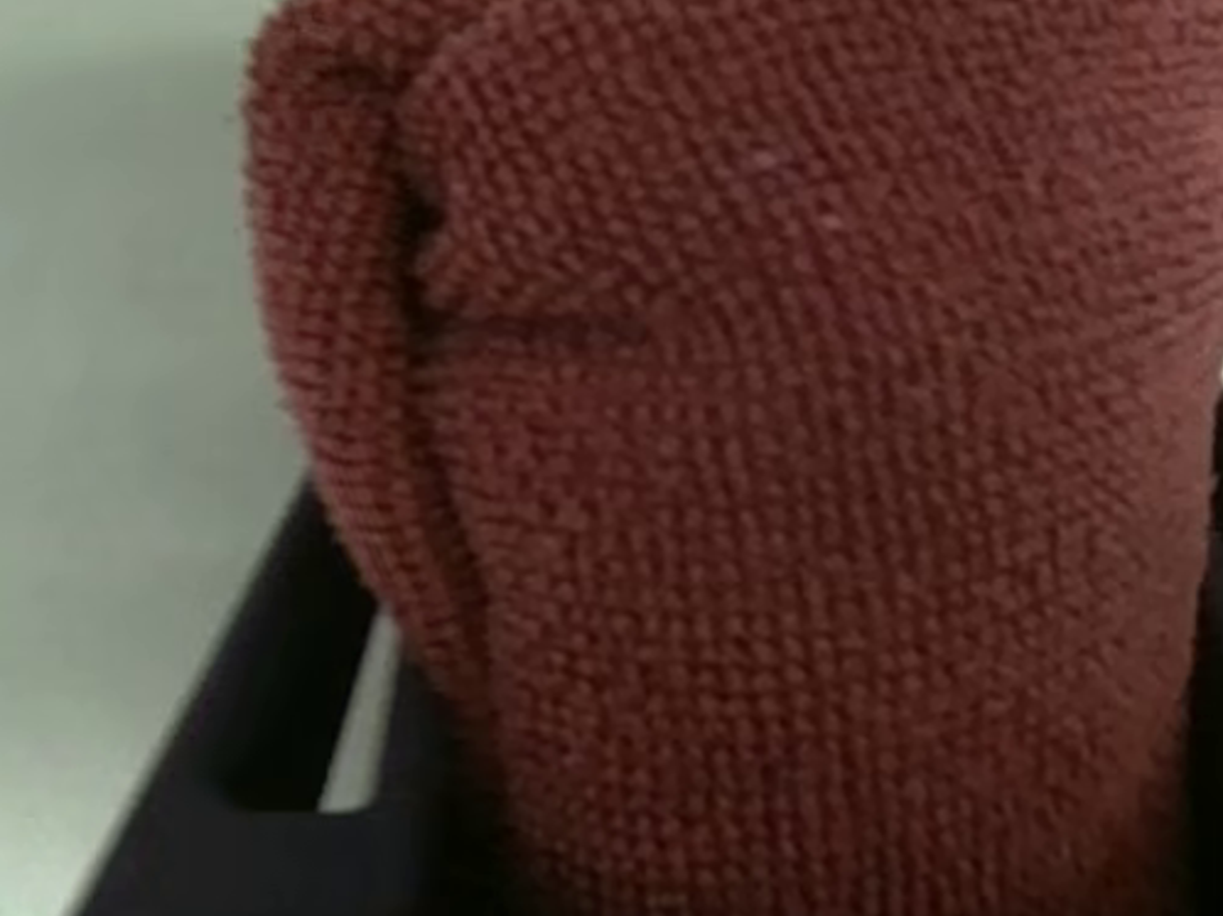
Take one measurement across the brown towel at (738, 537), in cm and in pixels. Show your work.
True size ≈ 5.1 cm
Edge pixels: (337, 537), (1207, 537)
Size in the image = 1207 − 337 = 870 px
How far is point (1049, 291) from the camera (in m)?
0.08
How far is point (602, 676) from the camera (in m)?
0.09
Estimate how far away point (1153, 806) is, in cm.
9.4
